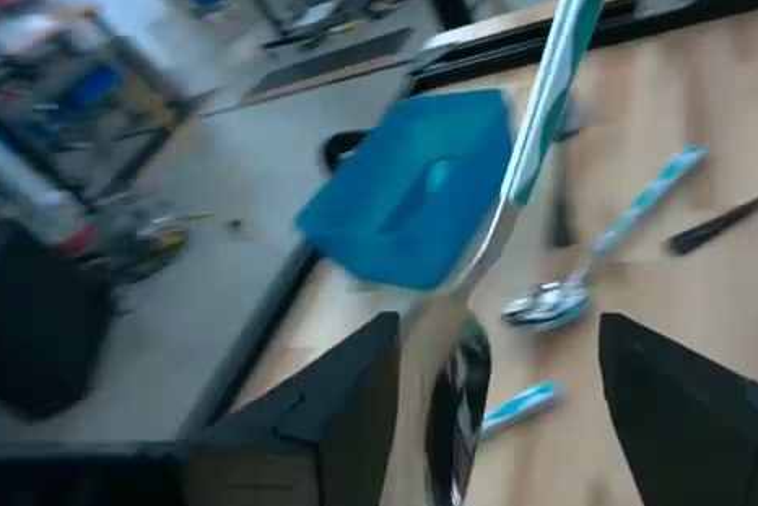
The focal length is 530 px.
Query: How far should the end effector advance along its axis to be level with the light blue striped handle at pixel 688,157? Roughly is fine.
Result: approximately 11 inches
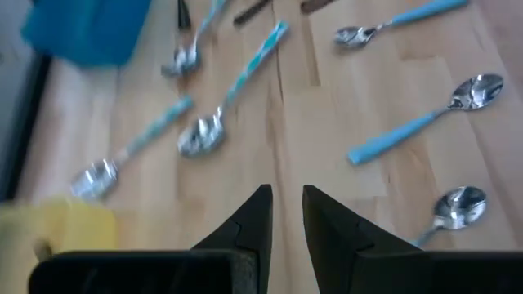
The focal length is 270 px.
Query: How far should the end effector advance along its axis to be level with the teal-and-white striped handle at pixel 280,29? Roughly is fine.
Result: approximately 10 inches
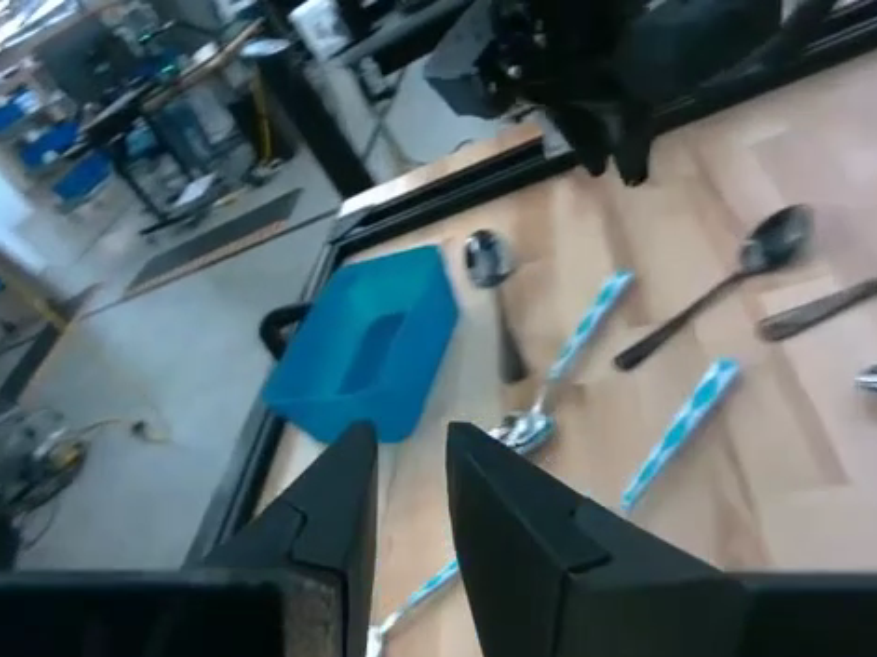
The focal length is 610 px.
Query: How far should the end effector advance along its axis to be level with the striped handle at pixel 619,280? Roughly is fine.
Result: approximately 15 inches
